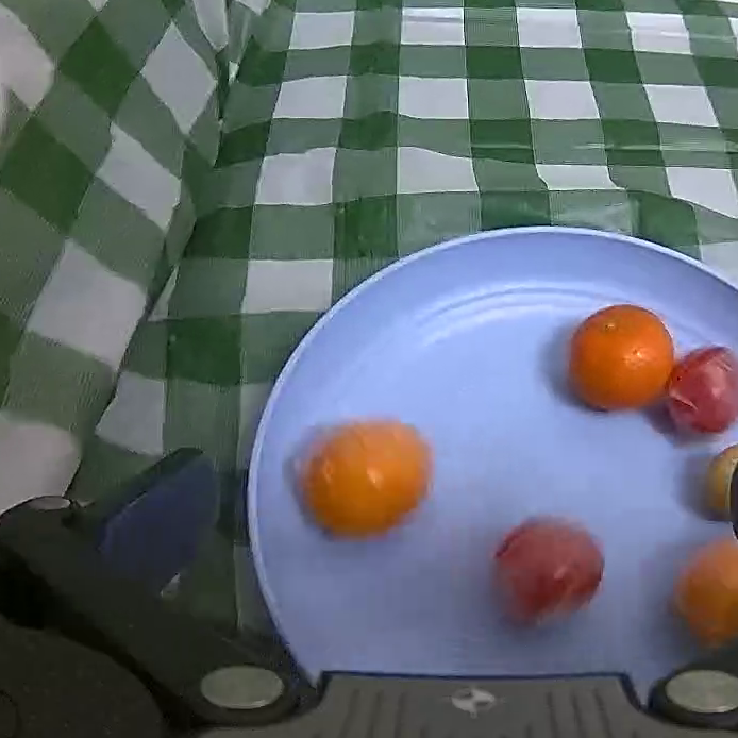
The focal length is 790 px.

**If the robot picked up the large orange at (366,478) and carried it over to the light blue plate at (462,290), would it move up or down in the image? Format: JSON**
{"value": "up"}

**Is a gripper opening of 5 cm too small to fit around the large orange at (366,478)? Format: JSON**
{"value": false}

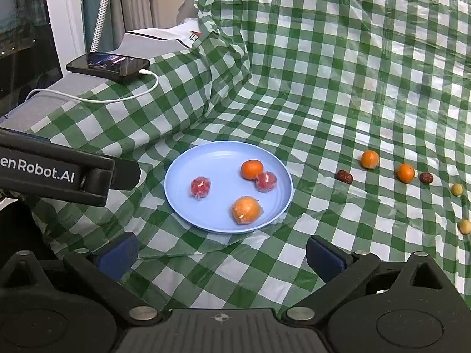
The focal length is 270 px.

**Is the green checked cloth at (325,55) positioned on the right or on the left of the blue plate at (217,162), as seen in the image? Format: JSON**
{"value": "right"}

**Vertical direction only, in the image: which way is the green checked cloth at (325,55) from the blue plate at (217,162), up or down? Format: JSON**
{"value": "up"}

